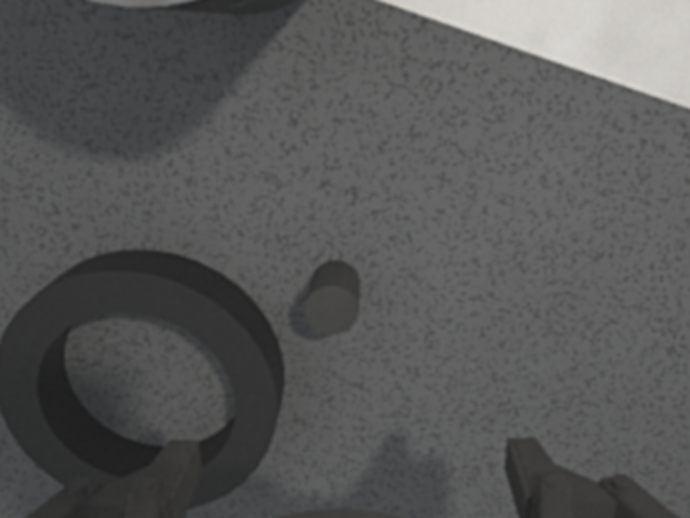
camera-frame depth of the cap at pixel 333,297 22.5 centimeters
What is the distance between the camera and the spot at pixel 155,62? 22.8 centimeters
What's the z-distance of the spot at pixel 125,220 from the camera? 24.8 centimeters
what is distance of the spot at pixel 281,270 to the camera 25.2 centimeters
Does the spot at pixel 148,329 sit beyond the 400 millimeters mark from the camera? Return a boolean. False
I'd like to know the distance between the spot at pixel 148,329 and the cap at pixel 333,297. 8.6 centimeters
